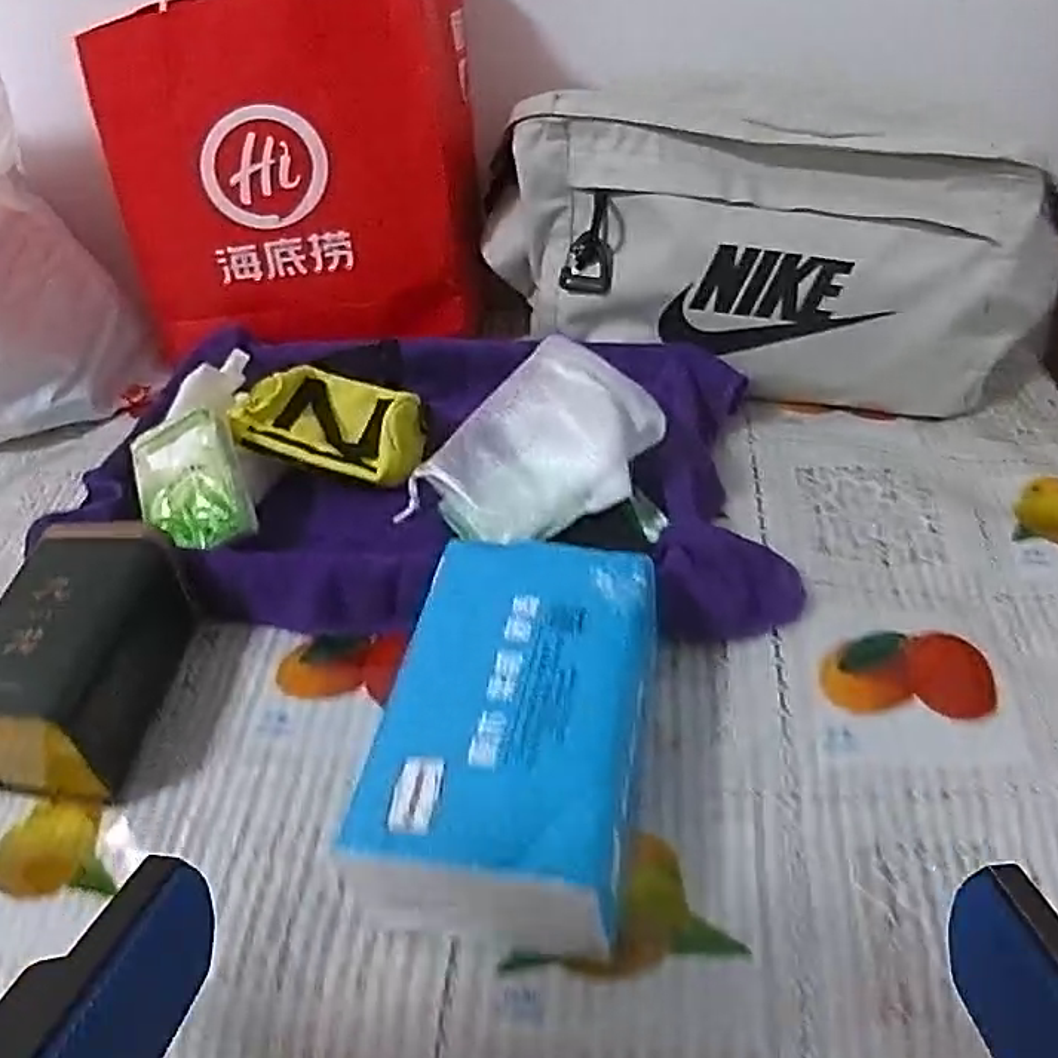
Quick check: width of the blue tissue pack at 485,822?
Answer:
9.1 centimetres.
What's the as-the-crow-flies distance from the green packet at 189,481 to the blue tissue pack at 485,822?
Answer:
27.1 centimetres.
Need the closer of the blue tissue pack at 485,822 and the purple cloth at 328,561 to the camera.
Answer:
The blue tissue pack.
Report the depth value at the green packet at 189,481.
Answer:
44.2 centimetres.
